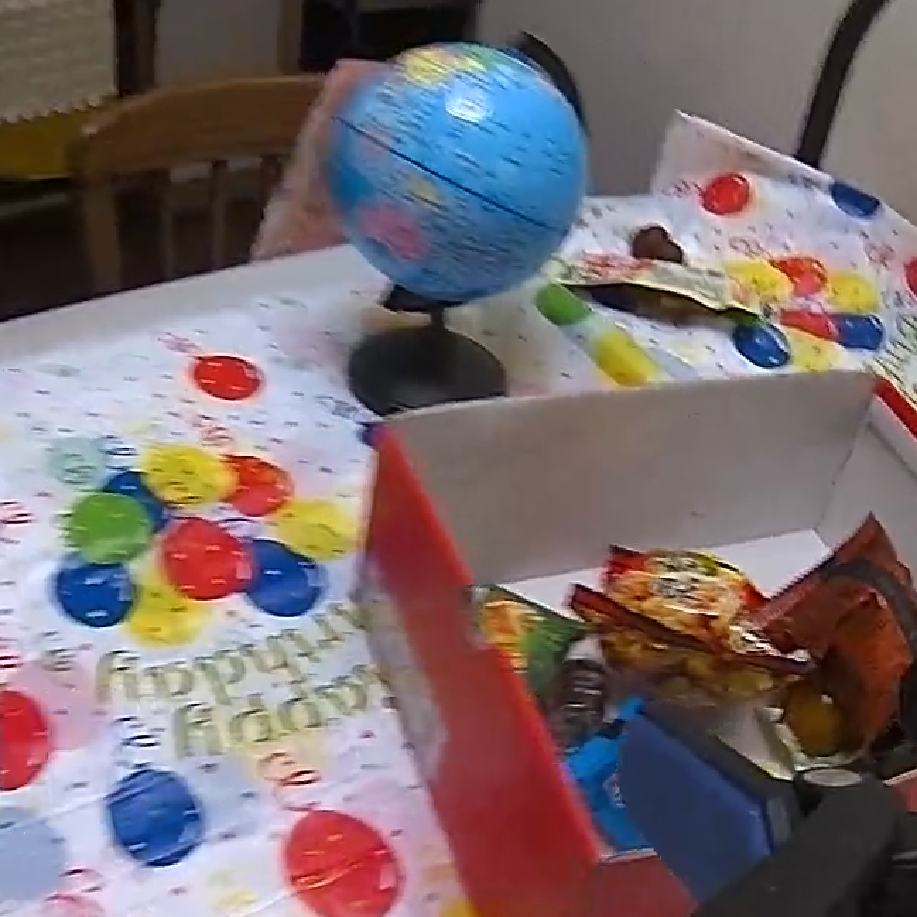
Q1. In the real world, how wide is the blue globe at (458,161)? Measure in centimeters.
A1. 13.3

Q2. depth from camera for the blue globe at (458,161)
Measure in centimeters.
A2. 49.4

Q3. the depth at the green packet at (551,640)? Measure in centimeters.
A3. 46.7

